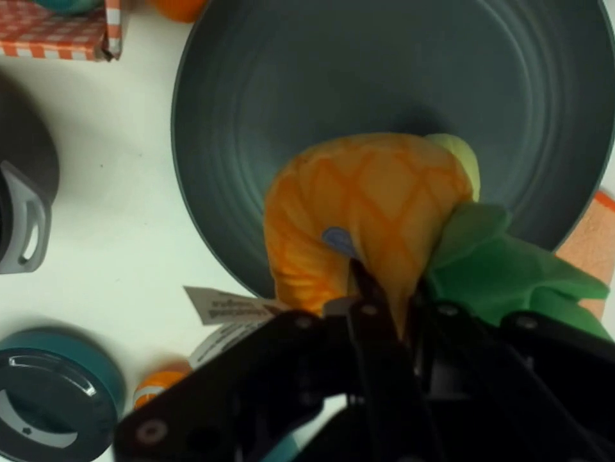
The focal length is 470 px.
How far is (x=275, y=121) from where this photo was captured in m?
0.292

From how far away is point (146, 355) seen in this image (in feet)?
1.170

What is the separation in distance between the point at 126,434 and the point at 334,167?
0.109 metres

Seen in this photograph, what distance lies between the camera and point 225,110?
0.924ft

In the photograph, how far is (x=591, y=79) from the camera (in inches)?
10.54

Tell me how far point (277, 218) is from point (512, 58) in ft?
0.647

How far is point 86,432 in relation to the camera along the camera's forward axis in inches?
13.39

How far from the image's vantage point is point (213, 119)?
279 millimetres

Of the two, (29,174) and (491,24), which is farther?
(491,24)

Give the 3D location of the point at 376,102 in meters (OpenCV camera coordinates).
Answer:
(0.042, -0.079, 0.292)

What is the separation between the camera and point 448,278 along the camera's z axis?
14.2 centimetres

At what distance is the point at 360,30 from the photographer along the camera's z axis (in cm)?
27.4

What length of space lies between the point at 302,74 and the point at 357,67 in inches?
1.32

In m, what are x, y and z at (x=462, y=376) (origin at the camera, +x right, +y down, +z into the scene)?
(0.033, 0.031, 0.102)

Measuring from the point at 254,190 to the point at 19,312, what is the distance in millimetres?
198

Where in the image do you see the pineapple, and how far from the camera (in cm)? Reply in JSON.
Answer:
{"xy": [362, 193], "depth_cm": 15.9}

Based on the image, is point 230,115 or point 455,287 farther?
point 230,115

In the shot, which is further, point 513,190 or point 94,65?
point 513,190
